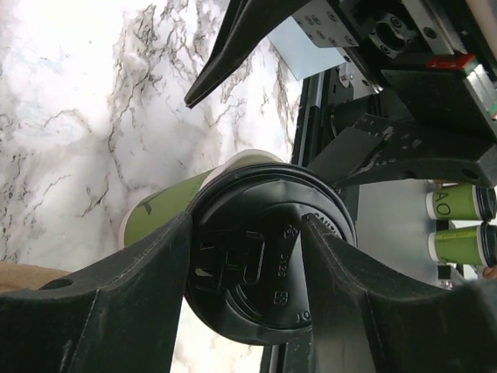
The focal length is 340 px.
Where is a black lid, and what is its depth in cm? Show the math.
Position in the image: (245, 284)
Edges: (216, 330), (302, 168)
Span in pixels = √((302 − 216)² + (330 − 168)²) = 183 px
Physical span ≈ 8.0 cm
Depth = focal length × physical span / span in pixels = 340 × 8.0 / 183 = 14.9 cm
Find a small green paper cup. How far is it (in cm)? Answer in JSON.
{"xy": [463, 202], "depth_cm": 70.3}
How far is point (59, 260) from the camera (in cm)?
20.5
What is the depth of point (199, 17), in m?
0.33
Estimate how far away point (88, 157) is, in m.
0.23
